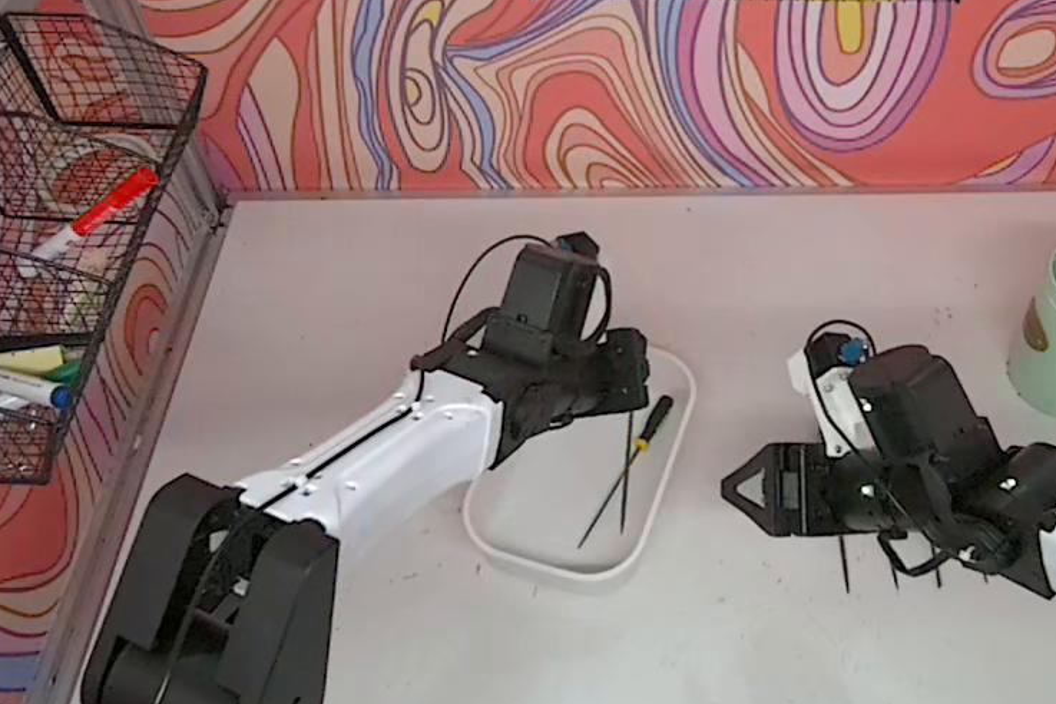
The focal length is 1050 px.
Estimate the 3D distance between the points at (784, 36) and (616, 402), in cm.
48.8
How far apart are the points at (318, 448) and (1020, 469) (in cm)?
41.4
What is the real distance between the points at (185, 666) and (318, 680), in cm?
5.9
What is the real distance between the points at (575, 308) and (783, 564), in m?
0.345
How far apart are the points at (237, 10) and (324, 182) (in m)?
0.239
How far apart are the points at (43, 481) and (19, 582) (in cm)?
29.5
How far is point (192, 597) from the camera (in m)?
0.519
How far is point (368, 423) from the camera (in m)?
0.582
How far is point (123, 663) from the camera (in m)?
0.480
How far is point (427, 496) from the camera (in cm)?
60.5
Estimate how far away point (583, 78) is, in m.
1.154
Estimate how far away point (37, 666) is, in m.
0.936
